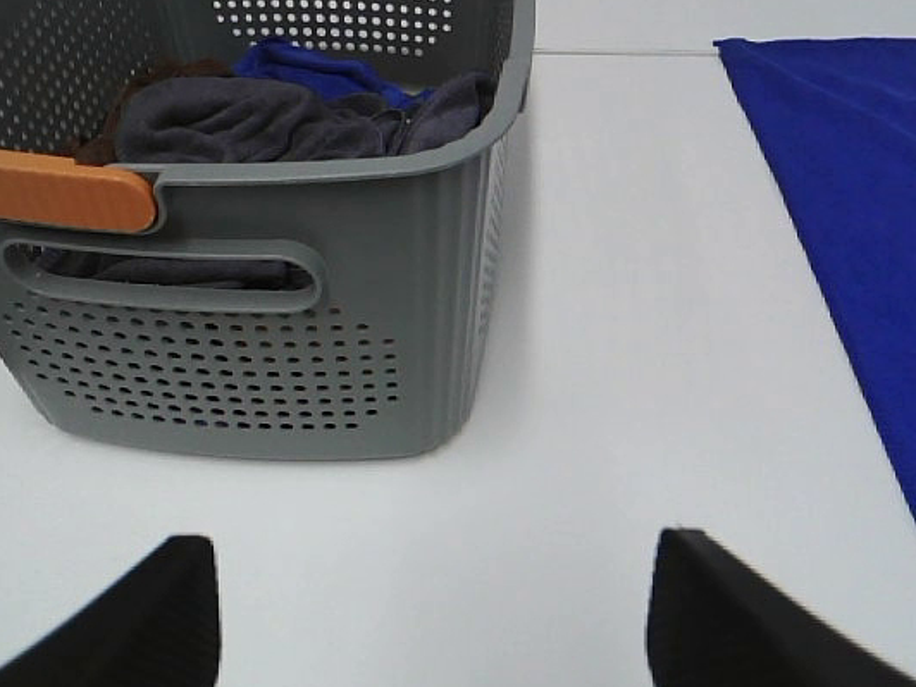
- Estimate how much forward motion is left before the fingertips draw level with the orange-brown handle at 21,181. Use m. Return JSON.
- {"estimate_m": 0.18}
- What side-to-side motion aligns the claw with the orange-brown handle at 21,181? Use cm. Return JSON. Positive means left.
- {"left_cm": 13}
